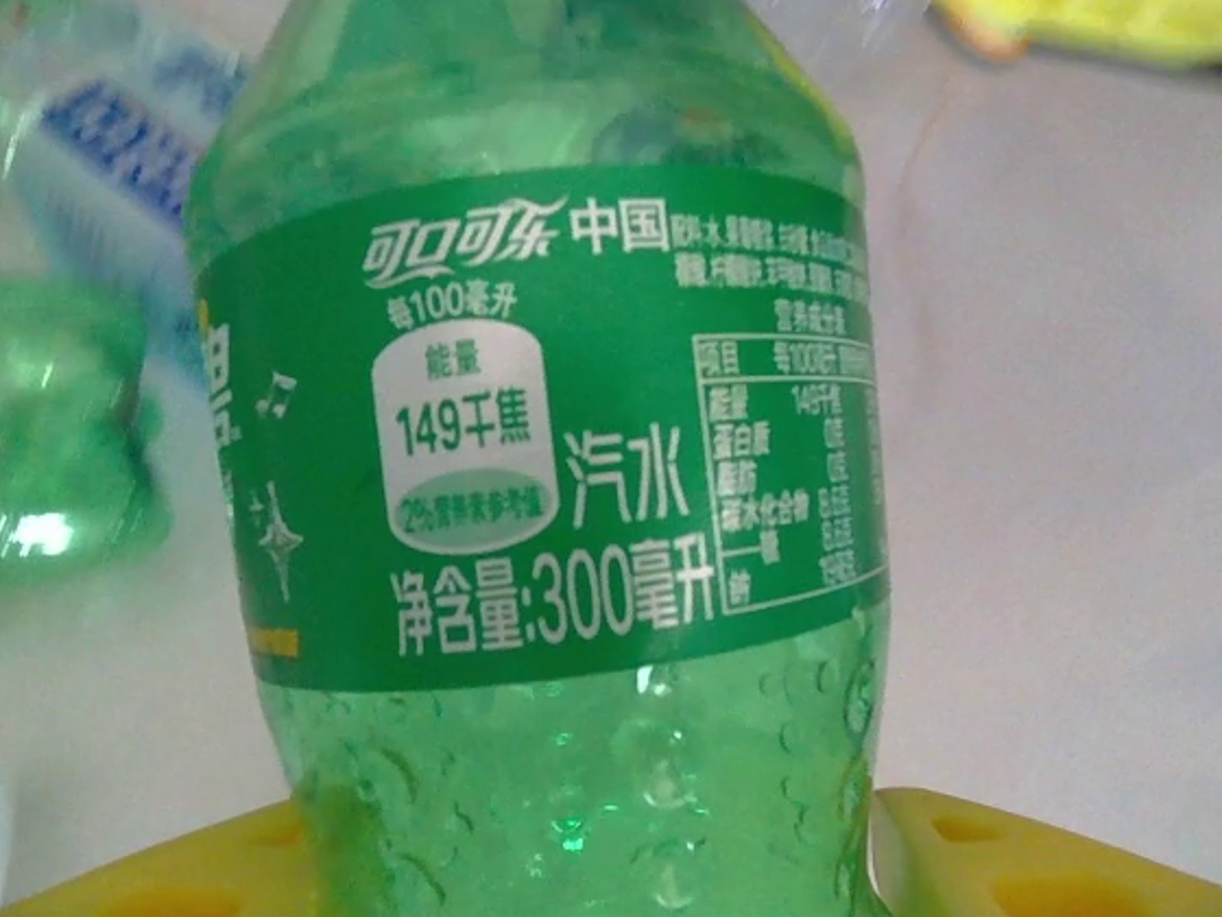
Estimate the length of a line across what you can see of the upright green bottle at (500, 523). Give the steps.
Physical size ≈ 5.1 cm
Edge pixels: (235, 544), (879, 494)
Apparent size = sqrt((879 - 235)^2 + (544 - 494)^2) = 646 px
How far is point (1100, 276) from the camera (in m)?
0.361
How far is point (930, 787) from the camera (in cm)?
24.1
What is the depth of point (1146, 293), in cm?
36.6
